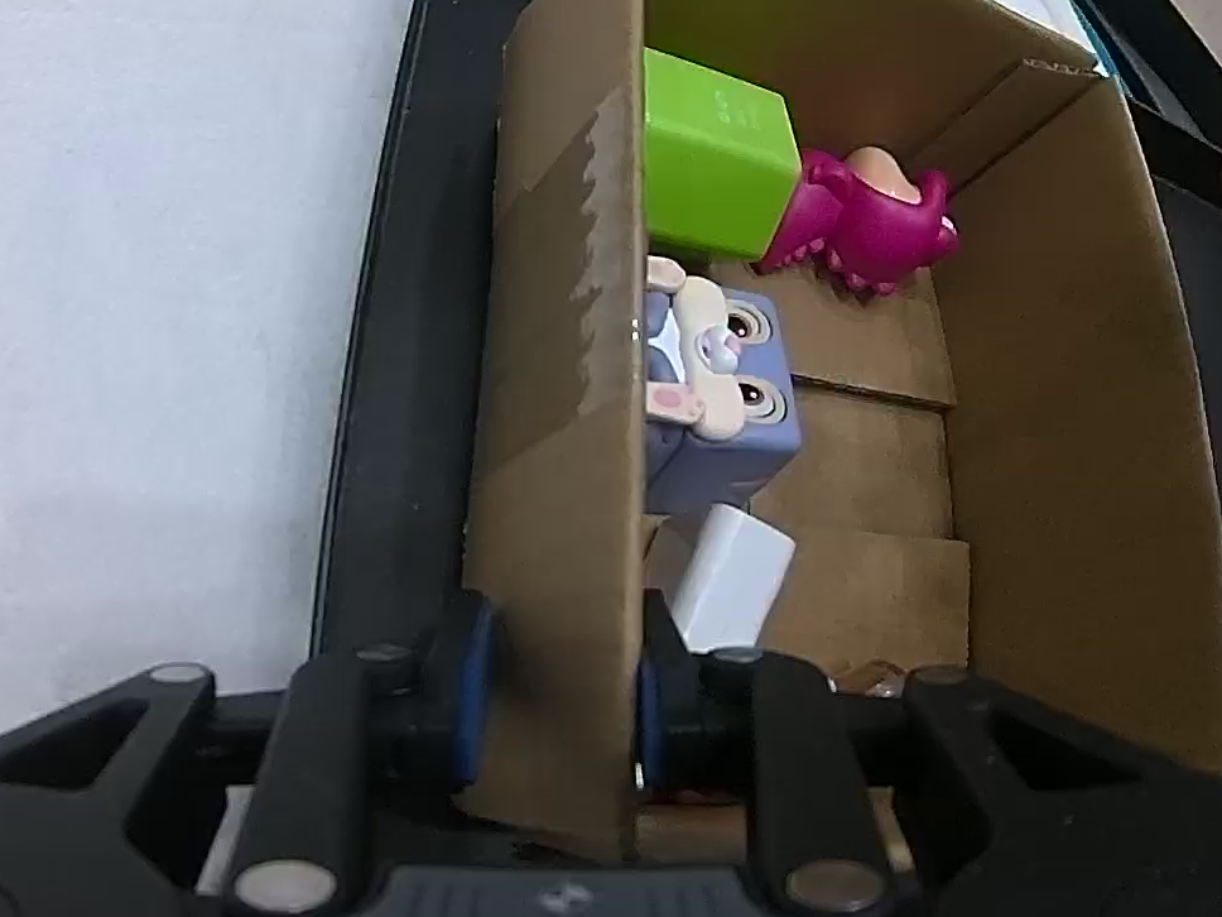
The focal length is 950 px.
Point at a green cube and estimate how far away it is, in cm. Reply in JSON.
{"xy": [715, 135], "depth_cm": 22.3}
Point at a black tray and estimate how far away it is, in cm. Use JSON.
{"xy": [393, 539], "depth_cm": 22.5}
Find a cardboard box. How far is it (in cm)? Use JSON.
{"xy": [1052, 442], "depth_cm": 24.2}
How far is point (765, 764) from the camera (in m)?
0.078
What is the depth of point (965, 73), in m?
0.244
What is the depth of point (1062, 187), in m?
0.248
